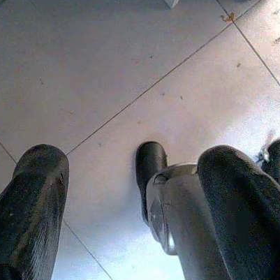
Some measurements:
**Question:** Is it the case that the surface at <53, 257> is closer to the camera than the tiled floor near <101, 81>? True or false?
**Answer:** True.

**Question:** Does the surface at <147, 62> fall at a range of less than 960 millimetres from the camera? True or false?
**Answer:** True.

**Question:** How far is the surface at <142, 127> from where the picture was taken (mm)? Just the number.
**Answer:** 638

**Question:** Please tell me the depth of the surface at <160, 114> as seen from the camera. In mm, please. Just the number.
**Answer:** 637

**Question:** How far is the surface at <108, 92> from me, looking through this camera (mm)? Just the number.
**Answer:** 634

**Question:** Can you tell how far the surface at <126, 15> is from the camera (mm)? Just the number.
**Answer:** 629

